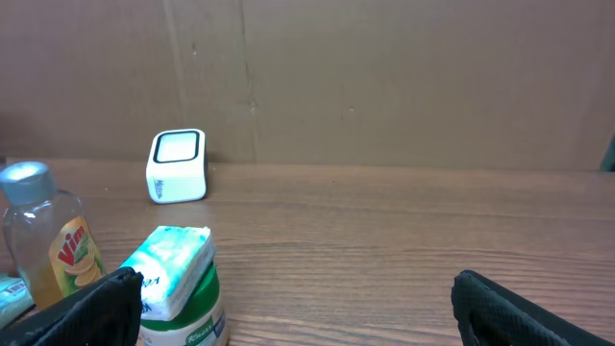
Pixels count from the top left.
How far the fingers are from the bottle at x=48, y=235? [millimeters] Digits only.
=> 261
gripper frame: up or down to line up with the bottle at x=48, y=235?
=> down
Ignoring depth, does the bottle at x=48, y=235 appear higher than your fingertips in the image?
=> yes
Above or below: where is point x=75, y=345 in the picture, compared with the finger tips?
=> below
